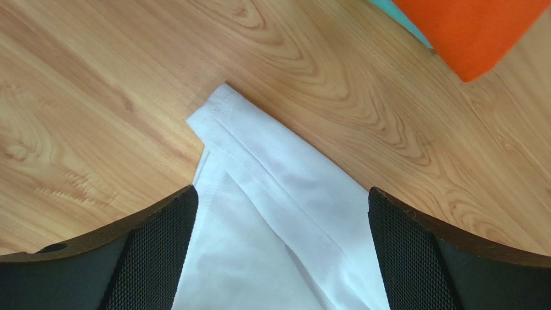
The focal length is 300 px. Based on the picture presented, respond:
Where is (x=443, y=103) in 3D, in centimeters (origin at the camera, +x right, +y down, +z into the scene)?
(14.3, -4.4, 24.7)

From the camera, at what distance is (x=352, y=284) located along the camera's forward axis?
303 millimetres

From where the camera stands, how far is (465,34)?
0.178 metres

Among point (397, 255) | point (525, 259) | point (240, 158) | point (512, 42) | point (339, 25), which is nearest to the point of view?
point (525, 259)

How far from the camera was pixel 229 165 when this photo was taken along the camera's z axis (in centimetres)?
25.7

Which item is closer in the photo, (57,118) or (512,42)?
(512,42)

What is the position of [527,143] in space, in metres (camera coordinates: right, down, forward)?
(0.231, -0.010, 0.262)

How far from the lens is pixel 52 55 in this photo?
224mm

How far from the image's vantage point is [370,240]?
0.942 feet

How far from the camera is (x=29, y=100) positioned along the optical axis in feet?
0.766

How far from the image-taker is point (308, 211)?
0.274 metres

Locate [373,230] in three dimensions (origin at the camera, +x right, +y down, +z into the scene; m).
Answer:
(0.047, 0.036, 0.138)

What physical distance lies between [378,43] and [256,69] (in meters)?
0.098

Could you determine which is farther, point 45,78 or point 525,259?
point 45,78

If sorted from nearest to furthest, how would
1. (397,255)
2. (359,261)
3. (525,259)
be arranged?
(525,259), (397,255), (359,261)

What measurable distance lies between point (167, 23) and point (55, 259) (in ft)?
0.661

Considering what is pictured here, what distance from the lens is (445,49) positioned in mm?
189

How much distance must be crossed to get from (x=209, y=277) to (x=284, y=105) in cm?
18.4

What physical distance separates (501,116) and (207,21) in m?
0.260

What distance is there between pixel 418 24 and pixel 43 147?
0.296m

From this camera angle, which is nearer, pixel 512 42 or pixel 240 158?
pixel 512 42

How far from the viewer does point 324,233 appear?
0.283m
